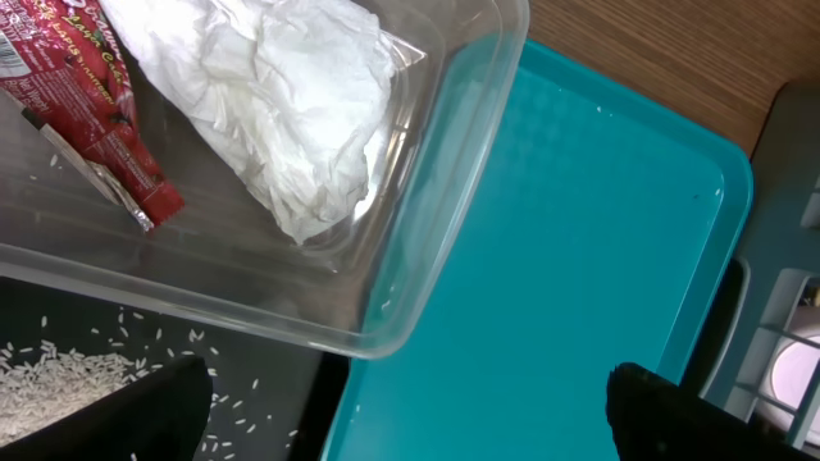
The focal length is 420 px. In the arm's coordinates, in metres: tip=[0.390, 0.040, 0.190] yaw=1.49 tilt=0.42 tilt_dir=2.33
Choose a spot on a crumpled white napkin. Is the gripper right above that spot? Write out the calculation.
Crumpled white napkin: at (283, 103)
Going straight down, the gripper lands at: (327, 239)
Gap right in the picture: about -0.026 m
Gap up in the picture: about 0.081 m
Picture right, in the arm's axes = (cos(yaw), sin(yaw)) = (cos(1.49), sin(1.49)) = (0.081, 0.997)
Picture up, in the arm's axes = (-sin(yaw), cos(yaw)) = (-0.997, 0.081)
Move = gap right * picture right + gap up * picture up = -0.026 * (0.081, 0.997) + 0.081 * (-0.997, 0.081) = (-0.083, -0.019) m
Goal = tip + move = (0.390, 0.040) + (-0.083, -0.019) = (0.307, 0.021) m
Length of the move = sqrt((-0.083)^2 + (-0.019)^2) = 0.085 m
Lined up (within 0.02 m)? 0.085 >= 0.02, so no
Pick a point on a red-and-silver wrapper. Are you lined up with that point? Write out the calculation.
Red-and-silver wrapper: at (90, 90)
Going straight down, the gripper lands at: (327, 239)
Gap right in the picture: about -0.116 m
Gap up in the picture: about 0.083 m
Picture right, in the arm's axes = (cos(yaw), sin(yaw)) = (cos(1.49), sin(1.49)) = (0.081, 0.997)
Picture up, in the arm's axes = (-sin(yaw), cos(yaw)) = (-0.997, 0.081)
Move = gap right * picture right + gap up * picture up = -0.116 * (0.081, 0.997) + 0.083 * (-0.997, 0.081) = (-0.092, -0.109) m
Goal = tip + move = (0.390, 0.040) + (-0.092, -0.109) = (0.298, -0.069) m
Length of the move = sqrt((-0.092)^2 + (-0.109)^2) = 0.143 m
Lined up (within 0.02 m)? 0.143 >= 0.02, so no
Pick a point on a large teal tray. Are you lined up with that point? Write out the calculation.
Large teal tray: at (577, 231)
Going straight down, the gripper lands at: (327, 239)
Gap right in the picture: about 0.197 m
Gap up in the picture: about -0.001 m
Picture right, in the arm's axes = (cos(yaw), sin(yaw)) = (cos(1.49), sin(1.49)) = (0.081, 0.997)
Picture up, in the arm's axes = (-sin(yaw), cos(yaw)) = (-0.997, 0.081)
Move = gap right * picture right + gap up * picture up = 0.197 * (0.081, 0.997) + (-0.001) * (-0.997, 0.081) = (0.017, 0.196) m
Goal = tip + move = (0.390, 0.040) + (0.017, 0.196) = (0.407, 0.236) m
Length of the move = sqrt(0.017^2 + 0.196^2) = 0.197 m
Lined up (within 0.02 m)? 0.197 >= 0.02, so no
